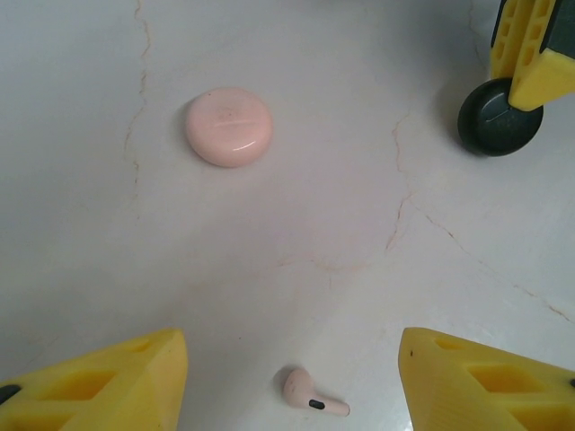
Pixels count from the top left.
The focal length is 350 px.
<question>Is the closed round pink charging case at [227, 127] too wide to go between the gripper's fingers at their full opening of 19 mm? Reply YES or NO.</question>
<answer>YES</answer>
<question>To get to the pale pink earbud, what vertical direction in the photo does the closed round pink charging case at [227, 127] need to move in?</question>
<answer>Down</answer>
